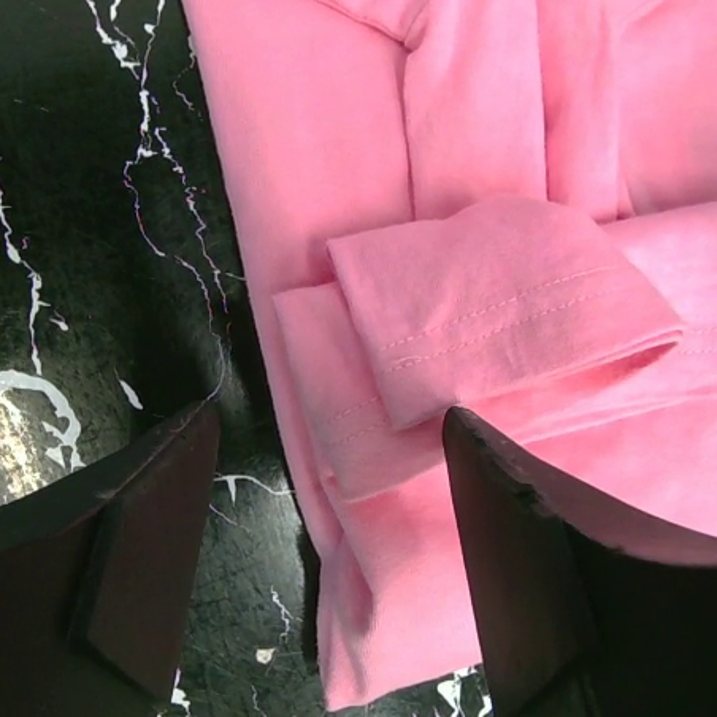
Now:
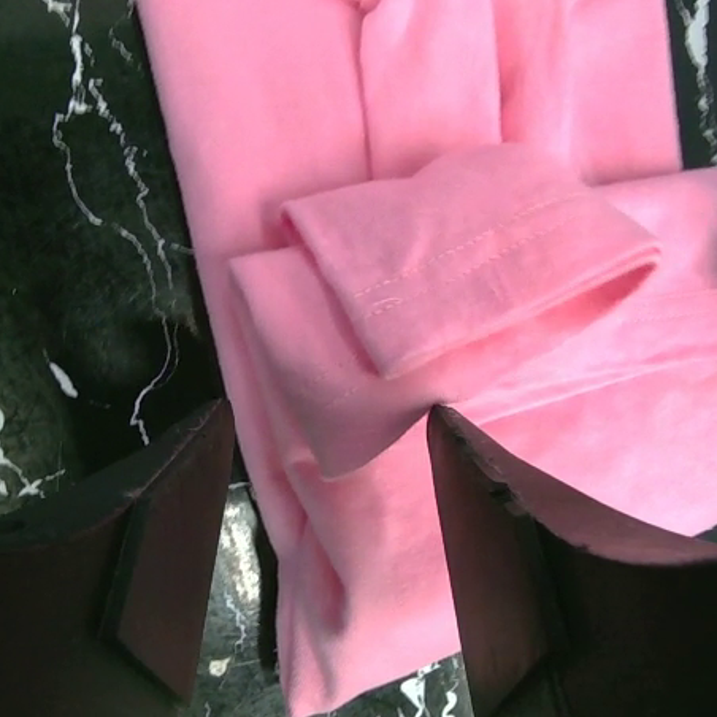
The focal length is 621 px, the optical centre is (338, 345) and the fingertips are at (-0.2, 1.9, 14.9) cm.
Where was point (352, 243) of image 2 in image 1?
[384, 293]
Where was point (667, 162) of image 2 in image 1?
out of view
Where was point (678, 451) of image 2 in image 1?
out of view
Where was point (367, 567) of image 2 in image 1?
[398, 574]
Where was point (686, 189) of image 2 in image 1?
out of view
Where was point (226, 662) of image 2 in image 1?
[271, 651]
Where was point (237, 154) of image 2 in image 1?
[285, 192]
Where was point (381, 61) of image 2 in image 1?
[424, 97]
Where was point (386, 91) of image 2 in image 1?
[428, 127]
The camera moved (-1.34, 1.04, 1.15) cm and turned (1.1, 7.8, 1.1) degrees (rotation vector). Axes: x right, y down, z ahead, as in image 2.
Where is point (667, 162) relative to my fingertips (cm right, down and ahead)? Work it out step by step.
Match in image 1: out of view, so can't triangulate
Estimated depth ≈ 21.8 cm
Right of the camera ≈ 11.7 cm
Down from the camera ≈ -6.5 cm
From the fingertips = (right, down, depth) - fingertips = (11.7, -6.5, 21.8) - (-0.2, 1.9, 14.9) = (11.9, -8.4, 6.9) cm
Is that point where the fingertips would close? no
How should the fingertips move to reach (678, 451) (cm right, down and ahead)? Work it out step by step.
Match in image 1: out of view, so can't triangulate
Estimated depth ≈ 21.0 cm
Right of the camera = (x - centre x) * depth / focal length = (678 - 338) * 21.0 / 621 = 11.5 cm
Down from the camera = (y - centre y) * depth / focal length = (451 - 345) * 21.0 / 621 = 3.6 cm
From the fingertips = (right, down, depth) - fingertips = (11.5, 3.6, 21.0) - (-0.2, 1.9, 14.9) = (11.7, 1.7, 6.1) cm
Is that point where the fingertips would close? no
